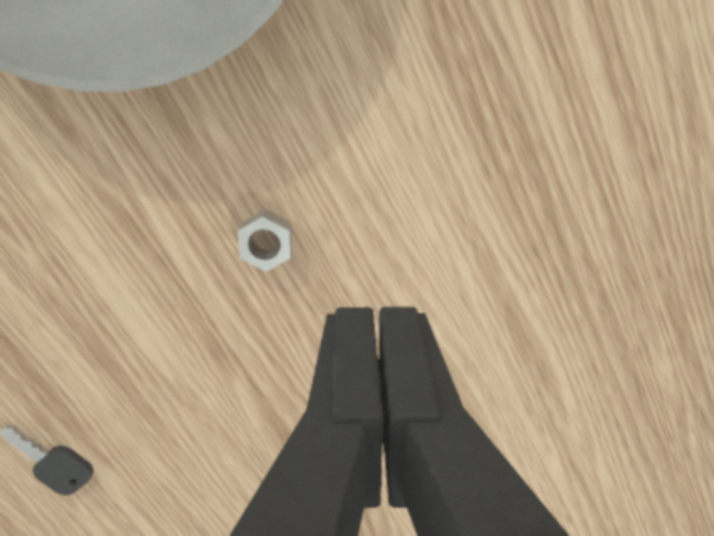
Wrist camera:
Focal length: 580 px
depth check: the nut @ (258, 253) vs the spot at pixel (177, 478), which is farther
The spot at pixel (177, 478) is deeper.

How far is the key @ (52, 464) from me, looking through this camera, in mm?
That's 269 millimetres.

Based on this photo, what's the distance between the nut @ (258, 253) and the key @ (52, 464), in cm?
My estimate is 14.6 centimetres.

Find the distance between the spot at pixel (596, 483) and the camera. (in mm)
About 283 millimetres from the camera.

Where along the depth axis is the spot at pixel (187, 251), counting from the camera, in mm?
Approximately 233 millimetres.

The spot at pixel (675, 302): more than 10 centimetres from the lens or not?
yes

